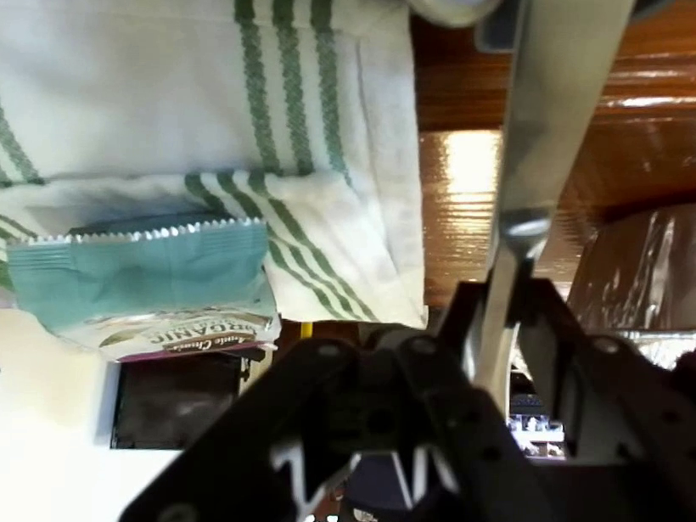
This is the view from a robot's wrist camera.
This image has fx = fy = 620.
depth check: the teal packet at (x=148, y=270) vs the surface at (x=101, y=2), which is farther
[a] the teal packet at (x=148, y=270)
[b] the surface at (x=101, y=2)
a

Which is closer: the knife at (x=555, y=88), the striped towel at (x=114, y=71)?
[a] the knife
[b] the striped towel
a

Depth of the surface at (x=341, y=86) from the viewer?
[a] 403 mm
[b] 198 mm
b

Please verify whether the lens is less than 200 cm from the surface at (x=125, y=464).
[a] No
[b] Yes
a

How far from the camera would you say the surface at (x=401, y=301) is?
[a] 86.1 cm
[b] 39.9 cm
b

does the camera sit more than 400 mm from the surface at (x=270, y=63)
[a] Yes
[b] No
b

